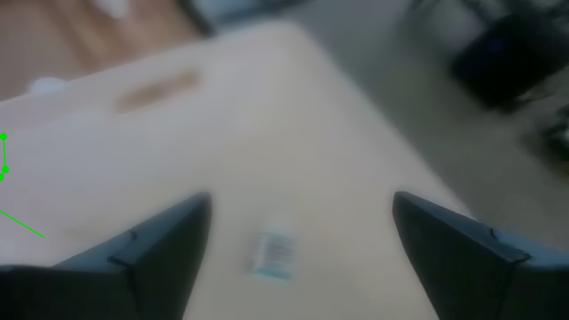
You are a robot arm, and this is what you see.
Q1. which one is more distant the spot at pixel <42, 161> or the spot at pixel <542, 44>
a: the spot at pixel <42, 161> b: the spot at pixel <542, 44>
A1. b: the spot at pixel <542, 44>

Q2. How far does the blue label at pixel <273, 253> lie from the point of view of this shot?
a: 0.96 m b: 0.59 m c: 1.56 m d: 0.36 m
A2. d: 0.36 m

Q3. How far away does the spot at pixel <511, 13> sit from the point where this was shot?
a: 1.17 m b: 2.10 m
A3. b: 2.10 m

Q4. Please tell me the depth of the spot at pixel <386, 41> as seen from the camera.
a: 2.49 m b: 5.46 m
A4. a: 2.49 m

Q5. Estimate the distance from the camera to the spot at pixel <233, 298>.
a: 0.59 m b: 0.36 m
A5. b: 0.36 m

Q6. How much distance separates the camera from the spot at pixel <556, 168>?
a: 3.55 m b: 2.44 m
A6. b: 2.44 m

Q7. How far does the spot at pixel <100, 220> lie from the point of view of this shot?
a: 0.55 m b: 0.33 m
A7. b: 0.33 m

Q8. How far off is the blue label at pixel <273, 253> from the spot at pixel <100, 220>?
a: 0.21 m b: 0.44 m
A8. a: 0.21 m

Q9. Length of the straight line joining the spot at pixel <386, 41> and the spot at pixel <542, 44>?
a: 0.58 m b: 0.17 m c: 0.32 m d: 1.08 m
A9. d: 1.08 m

